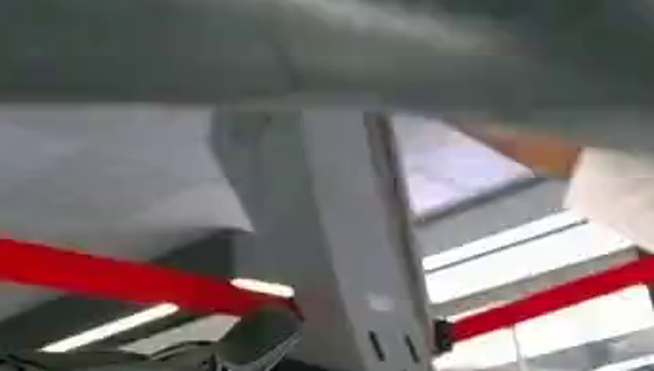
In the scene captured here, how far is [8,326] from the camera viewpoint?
3728mm

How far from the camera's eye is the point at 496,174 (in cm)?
327.6

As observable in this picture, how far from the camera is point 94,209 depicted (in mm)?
2868

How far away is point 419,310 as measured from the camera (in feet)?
4.44

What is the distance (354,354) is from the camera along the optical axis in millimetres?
1143

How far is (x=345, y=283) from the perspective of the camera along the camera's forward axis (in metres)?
1.20

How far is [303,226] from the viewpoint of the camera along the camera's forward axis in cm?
124.6
